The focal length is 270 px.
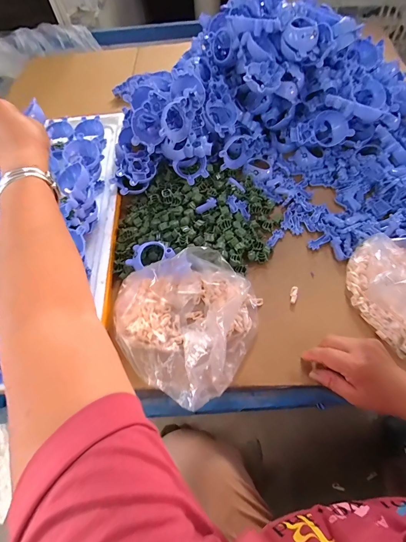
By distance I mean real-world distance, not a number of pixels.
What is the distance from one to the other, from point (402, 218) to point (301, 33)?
1.132ft

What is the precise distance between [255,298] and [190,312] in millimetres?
99

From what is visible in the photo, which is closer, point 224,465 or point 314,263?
point 224,465

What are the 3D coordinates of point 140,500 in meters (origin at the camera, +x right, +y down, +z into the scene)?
(-0.029, 0.108, 0.129)

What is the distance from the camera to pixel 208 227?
47.1 cm

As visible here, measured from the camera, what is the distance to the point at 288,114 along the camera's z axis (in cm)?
50.3

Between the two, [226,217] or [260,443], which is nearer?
[226,217]

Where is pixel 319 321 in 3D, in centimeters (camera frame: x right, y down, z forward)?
(17.2, 7.4, 40.5)

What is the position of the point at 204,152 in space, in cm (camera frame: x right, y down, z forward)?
(0.3, -21.2, 49.0)

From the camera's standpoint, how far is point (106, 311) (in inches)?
15.66

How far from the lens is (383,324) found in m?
0.378

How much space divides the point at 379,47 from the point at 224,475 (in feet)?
2.393

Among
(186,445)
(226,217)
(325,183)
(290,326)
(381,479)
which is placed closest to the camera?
(186,445)

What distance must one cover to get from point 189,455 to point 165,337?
0.148m

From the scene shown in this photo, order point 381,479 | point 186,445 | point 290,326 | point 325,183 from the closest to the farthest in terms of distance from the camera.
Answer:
point 186,445 → point 290,326 → point 325,183 → point 381,479

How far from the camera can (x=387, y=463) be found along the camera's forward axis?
0.636 meters

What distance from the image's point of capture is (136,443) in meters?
0.154

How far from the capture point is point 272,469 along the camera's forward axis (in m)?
0.678

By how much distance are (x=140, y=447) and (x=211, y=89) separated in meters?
0.558

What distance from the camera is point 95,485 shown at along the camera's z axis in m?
0.128

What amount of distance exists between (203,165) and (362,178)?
286 millimetres

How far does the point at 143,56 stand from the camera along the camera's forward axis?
2.628ft

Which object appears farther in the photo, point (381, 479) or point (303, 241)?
point (381, 479)
